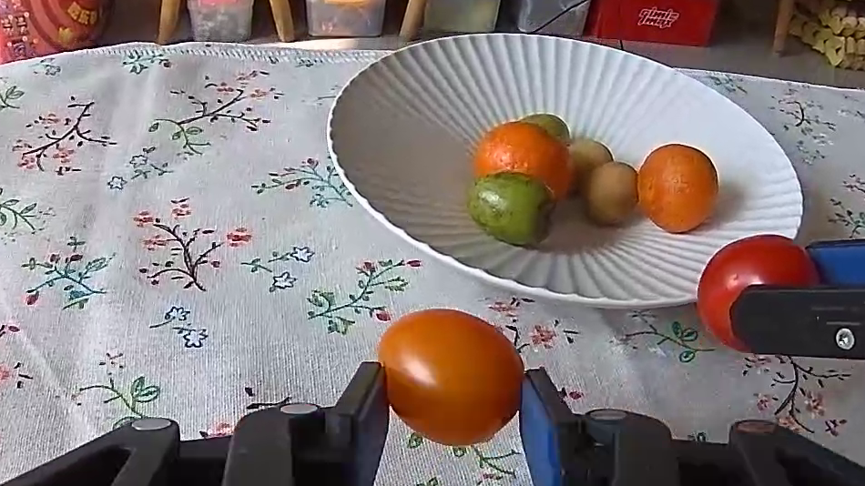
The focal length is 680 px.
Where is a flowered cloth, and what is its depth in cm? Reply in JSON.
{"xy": [64, 241], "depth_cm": 25.1}
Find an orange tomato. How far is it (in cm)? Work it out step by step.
Position in the image: (451, 375)
Edge pixels: (438, 310), (470, 446)
Apparent size = sqrt((470 - 438)**2 + (446 - 310)**2) = 140 px
True size ~ 3.2 cm
Distance = focal length * true size / apparent size = 680 * 3.2 / 140 = 15.5 cm
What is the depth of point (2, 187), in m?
0.268
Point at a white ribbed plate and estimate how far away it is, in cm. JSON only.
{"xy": [401, 132], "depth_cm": 30.1}
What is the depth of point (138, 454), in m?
0.083
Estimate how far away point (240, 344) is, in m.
0.223
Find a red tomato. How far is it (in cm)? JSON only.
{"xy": [747, 275], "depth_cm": 17.0}
